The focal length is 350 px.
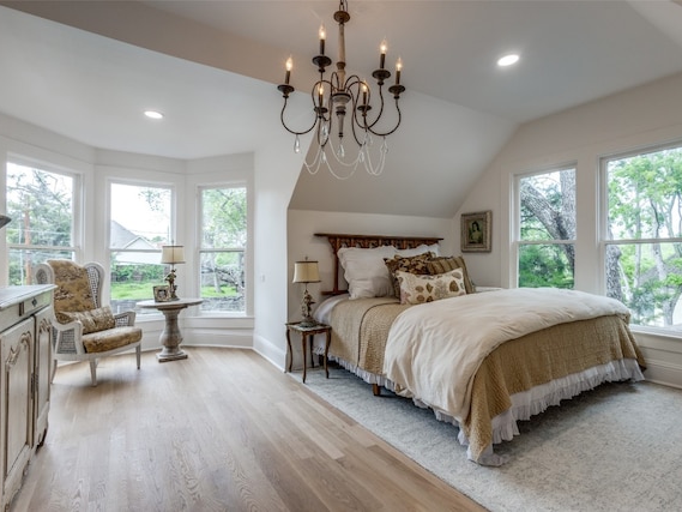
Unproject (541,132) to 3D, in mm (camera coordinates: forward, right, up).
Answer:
(3983, 2311, 1423)

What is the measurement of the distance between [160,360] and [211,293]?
1.06m

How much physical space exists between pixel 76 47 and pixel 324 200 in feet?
7.44

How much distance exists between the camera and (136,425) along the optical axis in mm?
2470

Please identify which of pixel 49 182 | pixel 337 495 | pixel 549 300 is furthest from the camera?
pixel 49 182

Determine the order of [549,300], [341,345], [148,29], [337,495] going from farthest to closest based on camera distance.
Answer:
[341,345] > [549,300] > [148,29] > [337,495]

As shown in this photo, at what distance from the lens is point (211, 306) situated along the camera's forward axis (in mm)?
4683

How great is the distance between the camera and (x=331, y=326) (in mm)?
3358

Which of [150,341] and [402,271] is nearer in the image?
[402,271]

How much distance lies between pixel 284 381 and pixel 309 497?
162 centimetres

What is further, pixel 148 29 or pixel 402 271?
pixel 402 271

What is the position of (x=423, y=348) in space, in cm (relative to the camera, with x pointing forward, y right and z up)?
(227, 54, -60)

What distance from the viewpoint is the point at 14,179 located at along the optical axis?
3.54m

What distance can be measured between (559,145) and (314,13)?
308 centimetres

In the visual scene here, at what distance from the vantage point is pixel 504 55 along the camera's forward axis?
2.63 m

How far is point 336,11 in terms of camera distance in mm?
2128

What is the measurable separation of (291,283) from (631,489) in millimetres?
2869

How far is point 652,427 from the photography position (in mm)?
2312

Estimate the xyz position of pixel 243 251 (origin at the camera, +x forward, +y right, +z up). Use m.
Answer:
(4.60, -1.27, 0.06)

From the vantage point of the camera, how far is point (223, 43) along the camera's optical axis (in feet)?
7.88

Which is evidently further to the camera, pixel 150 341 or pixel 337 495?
pixel 150 341

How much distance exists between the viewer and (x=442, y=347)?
84.3 inches

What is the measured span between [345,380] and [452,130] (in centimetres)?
283
